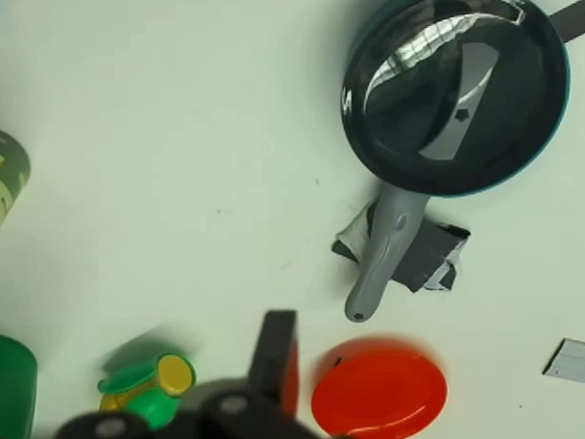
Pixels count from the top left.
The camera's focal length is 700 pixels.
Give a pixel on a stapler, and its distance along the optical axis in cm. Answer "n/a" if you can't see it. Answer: n/a
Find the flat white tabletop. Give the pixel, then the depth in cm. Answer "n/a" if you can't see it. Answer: [192, 136], 39.1 cm
